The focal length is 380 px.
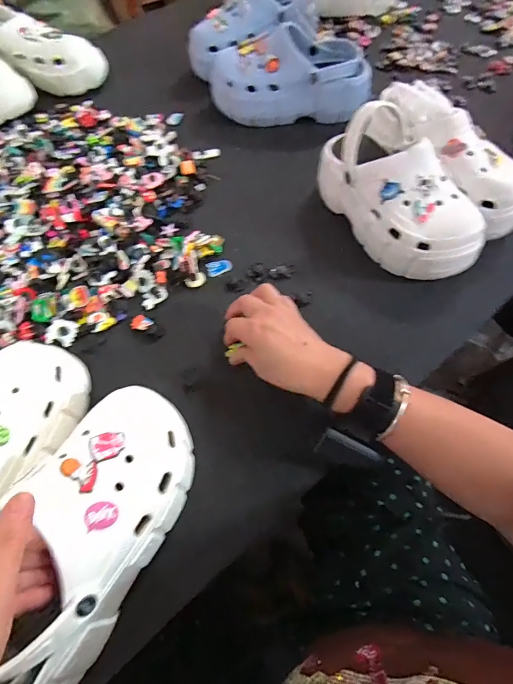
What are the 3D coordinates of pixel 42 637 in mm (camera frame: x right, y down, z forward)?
(-143, 198, 253)

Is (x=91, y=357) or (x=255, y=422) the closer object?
(x=255, y=422)

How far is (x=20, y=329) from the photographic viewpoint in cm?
46.8

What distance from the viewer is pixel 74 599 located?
0.268 m

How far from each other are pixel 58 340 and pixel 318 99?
1.768 ft

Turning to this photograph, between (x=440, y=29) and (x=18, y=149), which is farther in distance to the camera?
(x=440, y=29)

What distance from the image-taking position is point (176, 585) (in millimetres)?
359

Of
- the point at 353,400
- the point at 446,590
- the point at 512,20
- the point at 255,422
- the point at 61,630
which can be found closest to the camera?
the point at 61,630

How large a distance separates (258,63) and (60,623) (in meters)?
0.732

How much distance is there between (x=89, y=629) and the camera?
0.278 m

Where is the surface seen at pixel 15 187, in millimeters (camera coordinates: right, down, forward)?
(-374, -240, 585)

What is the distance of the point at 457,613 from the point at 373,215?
19.13 inches

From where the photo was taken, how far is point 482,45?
0.705 m

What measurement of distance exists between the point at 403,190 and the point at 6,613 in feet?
1.660

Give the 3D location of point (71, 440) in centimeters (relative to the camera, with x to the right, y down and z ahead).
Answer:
(-15.8, 8.4, 32.2)

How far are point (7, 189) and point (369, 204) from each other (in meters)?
0.542

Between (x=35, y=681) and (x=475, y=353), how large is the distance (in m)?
1.403

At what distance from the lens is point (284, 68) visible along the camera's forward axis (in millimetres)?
587

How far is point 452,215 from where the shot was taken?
0.433 metres

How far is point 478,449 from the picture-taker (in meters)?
0.338

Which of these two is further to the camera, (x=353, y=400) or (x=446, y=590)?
(x=446, y=590)

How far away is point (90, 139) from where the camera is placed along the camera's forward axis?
0.637 metres

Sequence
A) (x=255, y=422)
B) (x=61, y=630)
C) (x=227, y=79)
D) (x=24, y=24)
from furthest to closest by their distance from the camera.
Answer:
(x=24, y=24) → (x=227, y=79) → (x=255, y=422) → (x=61, y=630)
